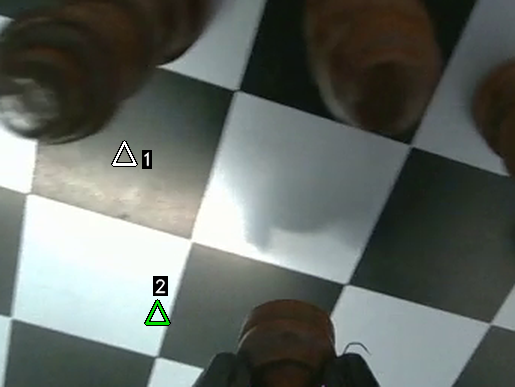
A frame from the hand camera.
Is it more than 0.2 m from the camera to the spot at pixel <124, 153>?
no

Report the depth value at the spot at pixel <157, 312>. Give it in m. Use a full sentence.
In camera coordinates, the spot at pixel <157, 312> has a depth of 0.123 m.

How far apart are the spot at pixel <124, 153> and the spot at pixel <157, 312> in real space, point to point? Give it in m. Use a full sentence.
The spot at pixel <124, 153> and the spot at pixel <157, 312> are 0.036 m apart.

